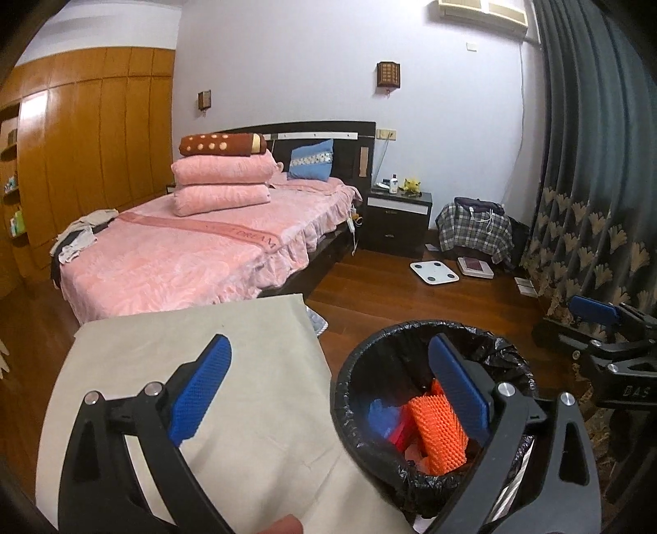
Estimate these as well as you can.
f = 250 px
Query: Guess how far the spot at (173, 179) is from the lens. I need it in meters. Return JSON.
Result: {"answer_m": 2.97}
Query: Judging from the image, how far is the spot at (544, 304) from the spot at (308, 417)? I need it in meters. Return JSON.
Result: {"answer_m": 1.79}
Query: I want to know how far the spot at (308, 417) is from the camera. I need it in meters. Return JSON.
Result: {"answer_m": 0.31}
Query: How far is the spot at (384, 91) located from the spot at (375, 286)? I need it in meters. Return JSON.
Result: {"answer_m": 1.64}
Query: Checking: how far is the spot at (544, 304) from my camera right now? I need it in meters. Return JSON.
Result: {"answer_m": 1.27}
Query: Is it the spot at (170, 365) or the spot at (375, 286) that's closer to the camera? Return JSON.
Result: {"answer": "spot at (170, 365)"}
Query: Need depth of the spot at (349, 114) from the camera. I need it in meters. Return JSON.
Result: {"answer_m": 1.91}
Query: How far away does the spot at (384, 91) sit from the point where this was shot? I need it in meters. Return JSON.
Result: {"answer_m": 1.72}
